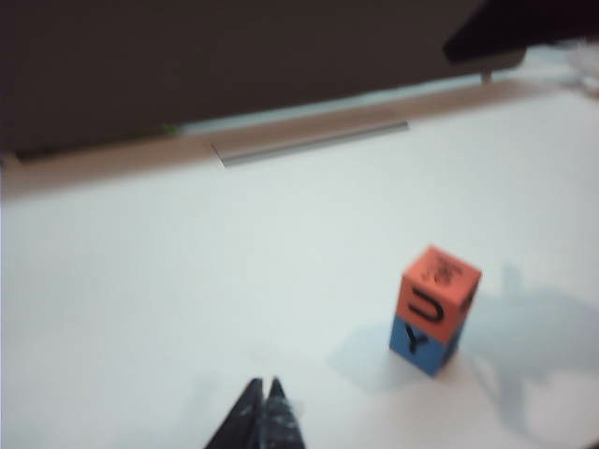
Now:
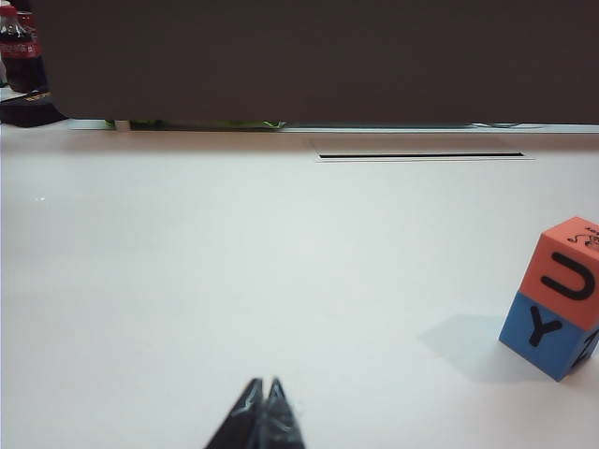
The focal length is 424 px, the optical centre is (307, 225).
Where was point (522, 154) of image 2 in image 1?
[407, 125]
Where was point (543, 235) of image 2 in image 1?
[404, 274]
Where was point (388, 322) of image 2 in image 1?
[300, 350]
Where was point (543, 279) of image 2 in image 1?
[409, 306]
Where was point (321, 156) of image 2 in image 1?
[223, 161]
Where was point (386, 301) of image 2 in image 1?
[296, 329]
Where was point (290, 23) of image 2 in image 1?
[163, 34]
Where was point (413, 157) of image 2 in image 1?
[310, 147]
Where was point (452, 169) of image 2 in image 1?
[347, 157]
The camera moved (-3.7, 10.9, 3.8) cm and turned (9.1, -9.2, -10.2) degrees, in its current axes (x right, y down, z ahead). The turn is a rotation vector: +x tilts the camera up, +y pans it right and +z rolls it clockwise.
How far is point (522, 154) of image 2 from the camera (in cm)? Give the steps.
Same point in image 1: (407, 125)
Lens distortion: small
With the camera's turn undone = (407, 125) rotated by (-9.1, 9.2, 10.2) degrees = (490, 216)
Disparity in y = 216 - 154 = 62 px
Pixels from centre = 216 - 225 = -9 px
Depth = (focal length × move down - pixels from centre × move ahead) / disparity = (424 × 10.9 - (-9) × 3.8) / 62 = (4621.6 - (-34.2)) / 62 = 4655.8 / 62 = 75.1 cm
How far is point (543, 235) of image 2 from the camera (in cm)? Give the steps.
Same point in image 1: (404, 274)
Lens distortion: small
With the camera's turn undone = (404, 274) rotated by (-9.1, 9.2, 10.2) degrees = (466, 373)
Disparity in y = 373 - 235 = 138 px
Pixels from centre = 373 - 225 = 148 px
Depth = (focal length × move down - pixels from centre × move ahead) / disparity = (424 × 10.9 - 148 × 3.8) / 138 = (4621.6 - 562.4) / 138 = 4059.2 / 138 = 29.4 cm
